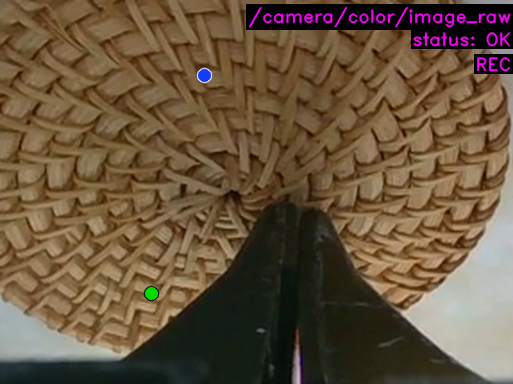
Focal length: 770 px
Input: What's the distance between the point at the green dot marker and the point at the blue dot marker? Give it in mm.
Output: about 52 millimetres
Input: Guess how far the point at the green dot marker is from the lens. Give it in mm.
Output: about 158 millimetres
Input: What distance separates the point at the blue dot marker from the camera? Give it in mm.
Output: about 126 millimetres
